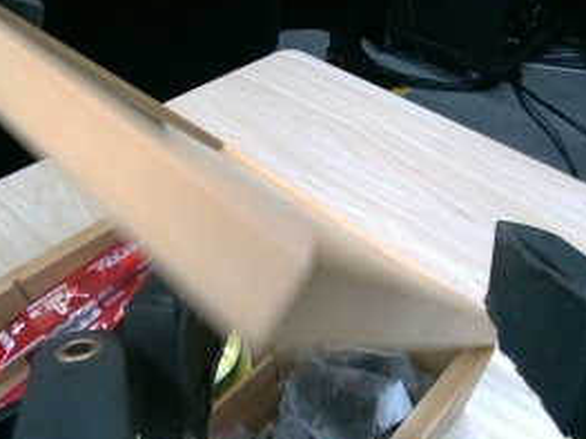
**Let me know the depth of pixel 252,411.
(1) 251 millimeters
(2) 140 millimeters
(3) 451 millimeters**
1

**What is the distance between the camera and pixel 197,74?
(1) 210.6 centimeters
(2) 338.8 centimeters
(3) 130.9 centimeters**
3

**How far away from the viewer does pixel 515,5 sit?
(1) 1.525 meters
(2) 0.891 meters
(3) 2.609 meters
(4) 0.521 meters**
1

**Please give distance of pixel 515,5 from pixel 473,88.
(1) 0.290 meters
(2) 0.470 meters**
1

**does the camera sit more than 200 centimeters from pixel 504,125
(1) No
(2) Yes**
1

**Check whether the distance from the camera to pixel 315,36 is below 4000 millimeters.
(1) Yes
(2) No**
1

